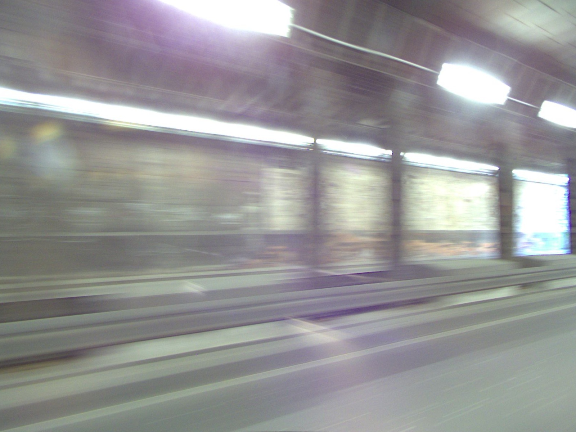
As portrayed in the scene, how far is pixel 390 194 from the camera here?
6.00 metres

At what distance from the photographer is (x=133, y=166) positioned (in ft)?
31.6

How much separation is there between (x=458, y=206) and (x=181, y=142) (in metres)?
13.2

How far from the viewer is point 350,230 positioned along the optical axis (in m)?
13.5

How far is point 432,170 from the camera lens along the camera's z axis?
1615 centimetres

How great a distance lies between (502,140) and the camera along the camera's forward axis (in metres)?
7.76

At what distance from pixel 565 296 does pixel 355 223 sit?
7221 millimetres

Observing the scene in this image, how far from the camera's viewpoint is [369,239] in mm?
13901

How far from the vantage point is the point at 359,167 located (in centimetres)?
1388

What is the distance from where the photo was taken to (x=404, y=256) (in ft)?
19.7

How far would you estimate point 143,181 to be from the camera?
32.0 feet

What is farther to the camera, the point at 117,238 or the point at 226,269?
the point at 226,269

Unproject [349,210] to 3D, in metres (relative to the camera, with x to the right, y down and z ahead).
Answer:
(2.33, -0.22, 13.59)

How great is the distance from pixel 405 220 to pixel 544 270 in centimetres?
415

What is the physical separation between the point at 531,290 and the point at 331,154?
548 cm

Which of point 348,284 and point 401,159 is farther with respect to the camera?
point 348,284

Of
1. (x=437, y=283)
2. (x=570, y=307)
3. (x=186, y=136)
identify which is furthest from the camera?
(x=186, y=136)

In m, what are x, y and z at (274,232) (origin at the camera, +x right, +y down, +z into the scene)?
(-0.43, 0.52, 11.76)

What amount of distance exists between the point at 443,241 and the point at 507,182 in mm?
9060

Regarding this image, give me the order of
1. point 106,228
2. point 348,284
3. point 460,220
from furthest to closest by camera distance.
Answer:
point 460,220 → point 106,228 → point 348,284

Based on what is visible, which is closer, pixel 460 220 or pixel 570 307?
pixel 570 307

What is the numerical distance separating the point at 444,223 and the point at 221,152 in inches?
437

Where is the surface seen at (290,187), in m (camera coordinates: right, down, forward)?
(0.09, -0.94, 12.24)
